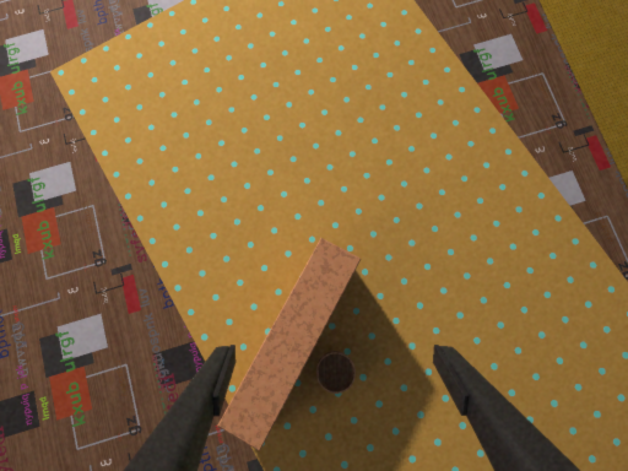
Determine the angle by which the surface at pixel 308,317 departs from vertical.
90°.

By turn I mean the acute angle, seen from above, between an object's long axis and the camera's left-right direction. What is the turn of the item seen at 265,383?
61°.

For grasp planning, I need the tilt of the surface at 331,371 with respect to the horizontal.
0°.

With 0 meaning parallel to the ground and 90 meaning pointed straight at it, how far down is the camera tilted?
79°.

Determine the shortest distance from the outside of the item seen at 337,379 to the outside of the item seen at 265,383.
0.009 metres.

